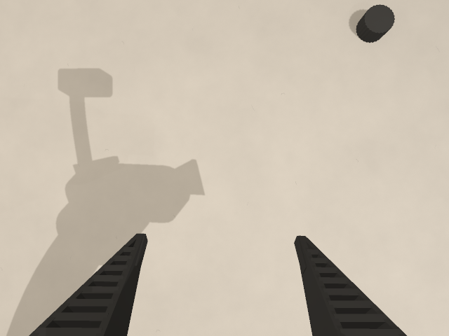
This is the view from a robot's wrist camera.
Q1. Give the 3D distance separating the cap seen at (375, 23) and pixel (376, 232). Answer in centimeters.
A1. Around 24.0 centimeters.

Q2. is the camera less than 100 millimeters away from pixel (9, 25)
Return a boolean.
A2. False

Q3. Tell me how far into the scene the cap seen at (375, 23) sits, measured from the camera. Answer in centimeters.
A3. Depth: 27.5 centimeters.

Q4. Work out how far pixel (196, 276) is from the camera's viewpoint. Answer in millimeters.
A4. About 293 millimeters.

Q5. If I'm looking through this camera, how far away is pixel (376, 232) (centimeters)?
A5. About 28.4 centimeters.

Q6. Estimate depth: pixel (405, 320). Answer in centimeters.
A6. 27.9 centimeters, roughly.

